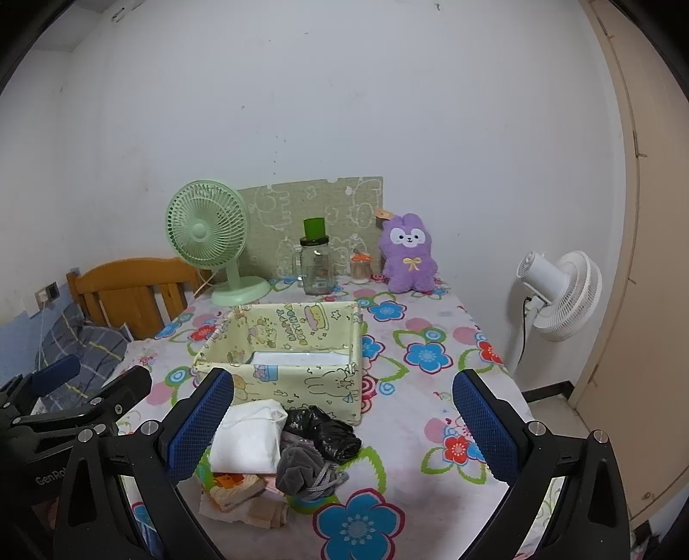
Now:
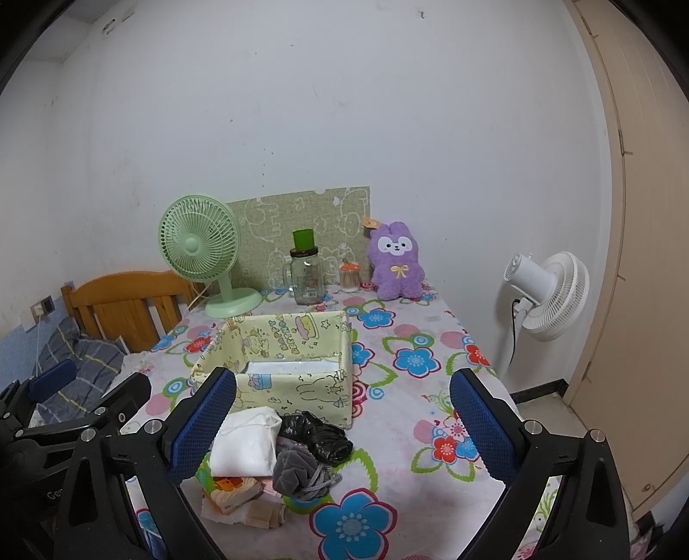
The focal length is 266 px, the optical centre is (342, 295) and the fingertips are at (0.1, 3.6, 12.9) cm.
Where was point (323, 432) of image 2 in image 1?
[331, 428]
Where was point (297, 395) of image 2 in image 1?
[305, 388]
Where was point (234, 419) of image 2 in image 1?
[237, 412]
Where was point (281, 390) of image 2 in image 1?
[288, 382]
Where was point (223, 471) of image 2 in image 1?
[224, 467]
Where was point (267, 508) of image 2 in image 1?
[268, 507]
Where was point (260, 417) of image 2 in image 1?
[265, 411]
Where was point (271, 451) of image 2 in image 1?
[275, 447]
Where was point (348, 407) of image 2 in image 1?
[358, 403]
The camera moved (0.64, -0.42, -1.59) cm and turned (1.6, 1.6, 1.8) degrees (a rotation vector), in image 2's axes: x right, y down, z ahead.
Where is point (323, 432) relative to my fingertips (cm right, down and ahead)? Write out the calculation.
Match in image 1: (331, 428)
Lens distortion: too large to triangulate
Estimated depth ≈ 26.8 cm
Right of the camera ≈ -2.1 cm
Down from the camera ≈ 15.3 cm
Offset = (right, down, depth) − fingertips = (-2.1, 15.3, 26.8) − (0.1, 3.6, 12.9) = (-2.2, 11.7, 13.9) cm
Between the fingers? no
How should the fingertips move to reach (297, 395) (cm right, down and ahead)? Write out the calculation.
Match in image 1: (305, 388)
Lens distortion: small
With the camera's turn undone = (305, 388) rotated by (-1.6, -1.6, -1.8) degrees = (300, 398)
Shift in x = 300 − 297 = 3 px, too small to triangulate
Estimated depth ≈ 28.5 cm
Right of the camera ≈ -5.2 cm
Down from the camera ≈ 11.4 cm
Offset = (right, down, depth) − fingertips = (-5.2, 11.4, 28.5) − (0.1, 3.6, 12.9) = (-5.3, 7.8, 15.6) cm
Between the fingers? no
